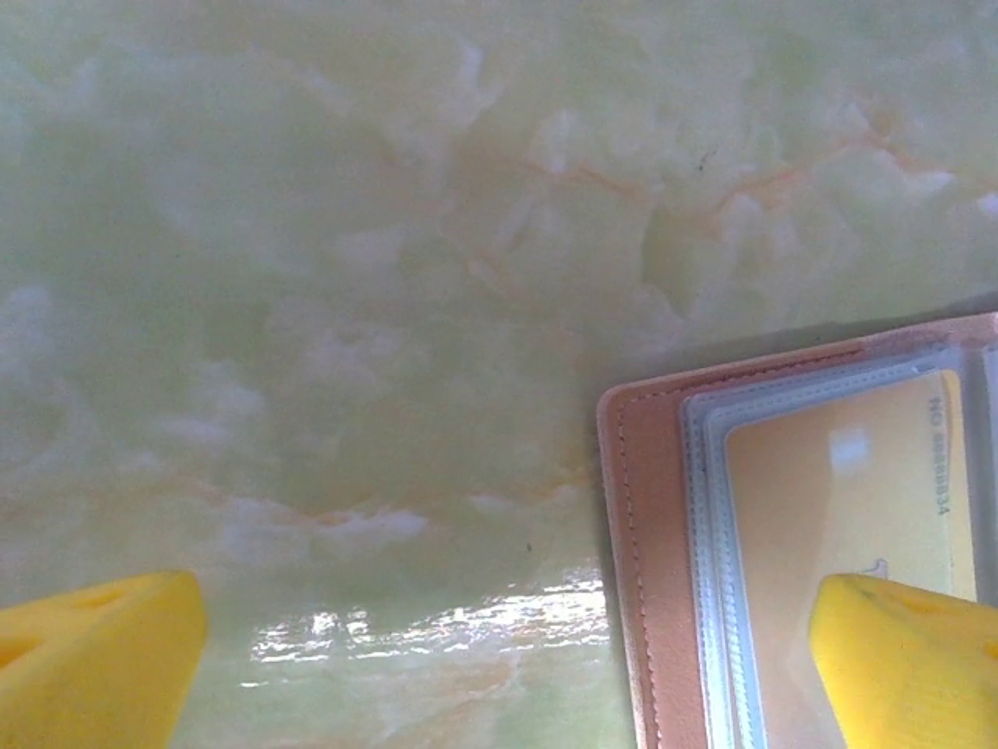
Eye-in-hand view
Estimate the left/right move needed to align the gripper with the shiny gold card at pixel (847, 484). 7.1 centimeters to the right.
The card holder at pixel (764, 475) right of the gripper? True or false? true
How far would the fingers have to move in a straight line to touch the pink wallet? That's about 4.0 centimeters.
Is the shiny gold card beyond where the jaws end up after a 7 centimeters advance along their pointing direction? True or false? false
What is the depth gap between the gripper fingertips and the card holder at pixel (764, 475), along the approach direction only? Roughly 2.9 centimeters.
